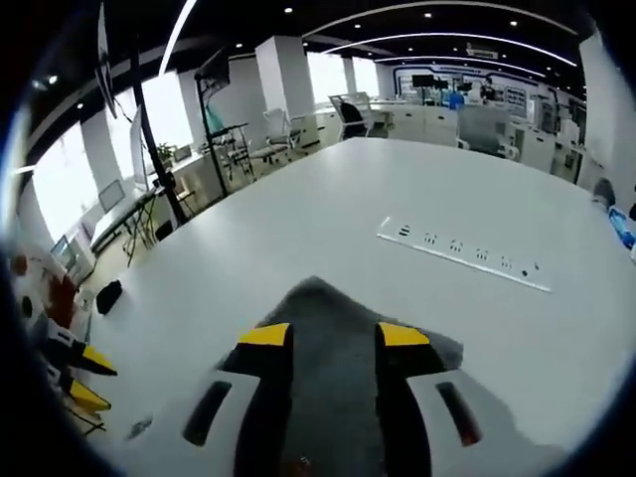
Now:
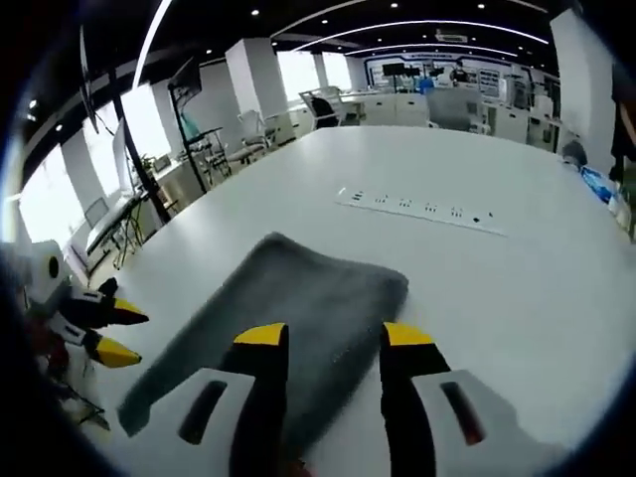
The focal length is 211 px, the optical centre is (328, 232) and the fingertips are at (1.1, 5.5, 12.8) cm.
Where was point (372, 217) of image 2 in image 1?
[415, 257]
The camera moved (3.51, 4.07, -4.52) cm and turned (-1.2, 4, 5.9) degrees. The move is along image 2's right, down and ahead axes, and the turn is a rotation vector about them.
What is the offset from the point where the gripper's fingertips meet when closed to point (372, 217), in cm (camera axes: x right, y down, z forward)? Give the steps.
In image 1: (415, 257)
Lens distortion: too large to triangulate
Depth ≈ 30.1 cm
Right of the camera = (x - centre x) · depth / focal length = (372 - 328) · 30.1 / 211 = 6.3 cm
Down from the camera = (y - centre y) · depth / focal length = (217 - 232) · 30.1 / 211 = -2.1 cm
Offset = (right, down, depth) - fingertips = (6.3, -2.1, 30.1) - (1.1, 5.5, 12.8) = (5.2, -7.6, 17.3) cm
Would the fingertips close on that exact spot? no
